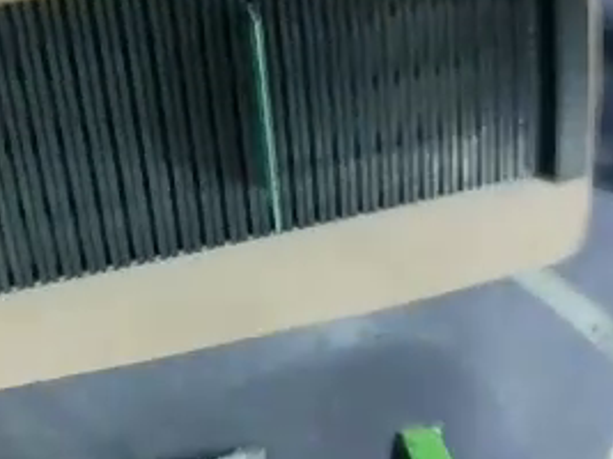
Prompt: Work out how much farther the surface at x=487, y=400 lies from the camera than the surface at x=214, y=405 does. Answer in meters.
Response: 0.30 m

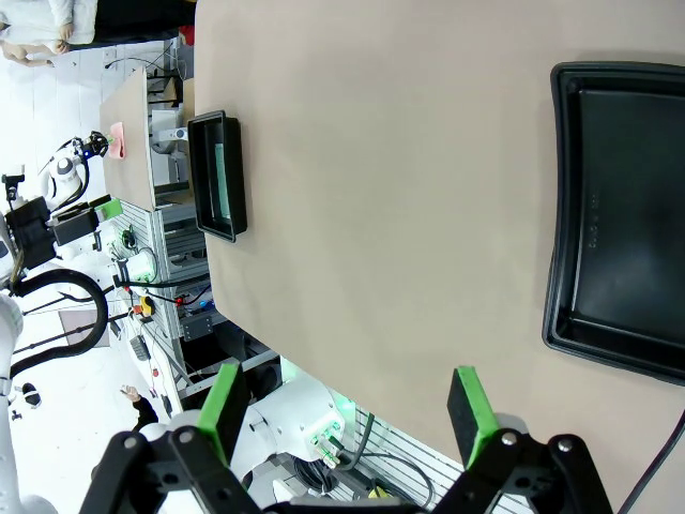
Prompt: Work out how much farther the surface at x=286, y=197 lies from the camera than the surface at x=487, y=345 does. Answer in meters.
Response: 0.16 m

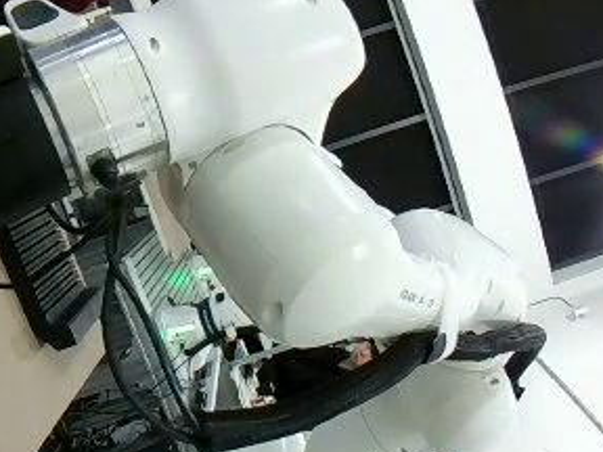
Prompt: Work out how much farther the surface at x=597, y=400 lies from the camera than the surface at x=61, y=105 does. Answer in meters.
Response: 3.68 m

